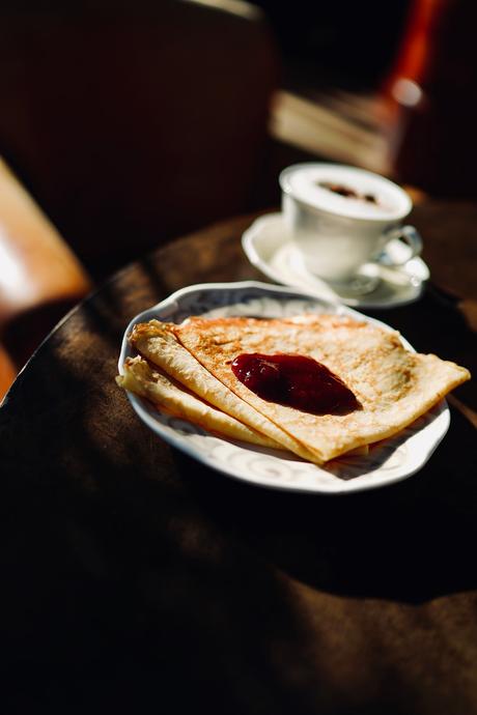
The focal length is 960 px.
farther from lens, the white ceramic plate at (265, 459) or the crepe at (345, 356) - The crepe
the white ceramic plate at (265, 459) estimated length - 18.0 centimeters
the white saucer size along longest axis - 15.2 centimeters
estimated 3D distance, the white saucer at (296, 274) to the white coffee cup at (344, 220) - 6.4 centimeters
